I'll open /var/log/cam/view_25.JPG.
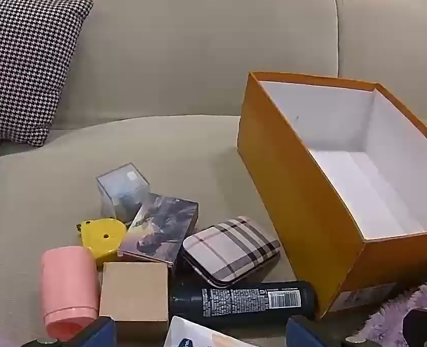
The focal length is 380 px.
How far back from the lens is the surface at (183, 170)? about 490 mm
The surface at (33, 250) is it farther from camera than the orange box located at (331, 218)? yes
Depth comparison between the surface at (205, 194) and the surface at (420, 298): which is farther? the surface at (205, 194)
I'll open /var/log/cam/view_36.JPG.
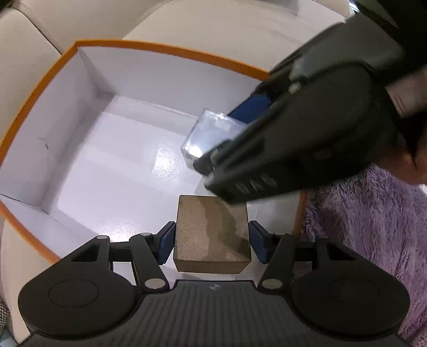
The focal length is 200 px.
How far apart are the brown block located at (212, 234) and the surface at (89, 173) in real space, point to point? about 197 mm
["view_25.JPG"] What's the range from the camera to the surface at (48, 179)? about 468 mm
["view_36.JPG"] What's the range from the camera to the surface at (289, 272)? about 66 mm
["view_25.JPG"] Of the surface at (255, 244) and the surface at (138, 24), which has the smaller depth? the surface at (255, 244)
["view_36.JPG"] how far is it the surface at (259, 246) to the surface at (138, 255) about 68 mm
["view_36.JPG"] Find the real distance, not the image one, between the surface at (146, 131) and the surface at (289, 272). about 235 mm
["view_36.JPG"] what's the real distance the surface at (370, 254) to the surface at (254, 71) about 265 mm
